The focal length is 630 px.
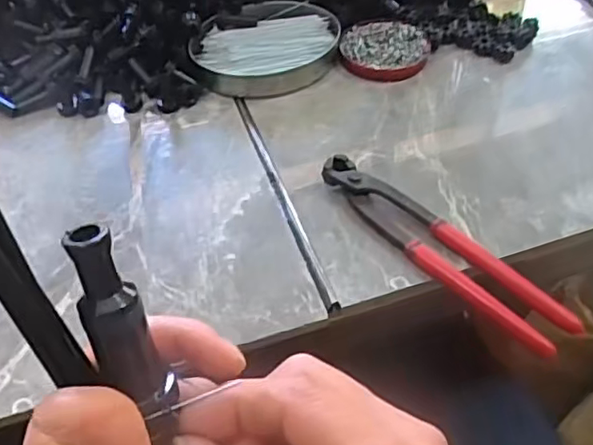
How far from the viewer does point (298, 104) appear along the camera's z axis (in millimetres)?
535

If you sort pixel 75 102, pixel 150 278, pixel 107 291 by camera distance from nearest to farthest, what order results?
1. pixel 107 291
2. pixel 150 278
3. pixel 75 102

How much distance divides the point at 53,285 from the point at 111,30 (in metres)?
0.25

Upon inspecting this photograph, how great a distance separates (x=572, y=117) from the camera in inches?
20.25

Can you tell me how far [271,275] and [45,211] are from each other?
0.18m

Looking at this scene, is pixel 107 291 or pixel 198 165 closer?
pixel 107 291

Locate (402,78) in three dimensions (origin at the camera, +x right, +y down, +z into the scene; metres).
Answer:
(0.094, -0.127, 0.552)

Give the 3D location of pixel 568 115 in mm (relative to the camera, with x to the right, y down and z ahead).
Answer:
(224, -88, 517)

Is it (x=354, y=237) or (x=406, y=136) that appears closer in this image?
(x=354, y=237)

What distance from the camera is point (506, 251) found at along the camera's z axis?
42.7cm

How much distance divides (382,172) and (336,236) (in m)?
0.07

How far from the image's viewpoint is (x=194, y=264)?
43.0 cm

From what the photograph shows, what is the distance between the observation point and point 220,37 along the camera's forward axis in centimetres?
57.1

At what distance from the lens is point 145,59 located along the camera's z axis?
543mm

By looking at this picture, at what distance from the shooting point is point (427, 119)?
1.700ft

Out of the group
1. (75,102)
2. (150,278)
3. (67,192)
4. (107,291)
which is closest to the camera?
(107,291)

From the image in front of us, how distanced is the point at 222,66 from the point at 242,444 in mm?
396

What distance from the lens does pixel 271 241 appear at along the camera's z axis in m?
0.44

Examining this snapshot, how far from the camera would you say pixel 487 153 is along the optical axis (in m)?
0.49

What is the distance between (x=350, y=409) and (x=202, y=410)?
0.05 metres

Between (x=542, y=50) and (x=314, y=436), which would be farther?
(x=542, y=50)

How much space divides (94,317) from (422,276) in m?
0.27

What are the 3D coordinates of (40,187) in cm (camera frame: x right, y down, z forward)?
(-19.6, -2.7, 48.0)
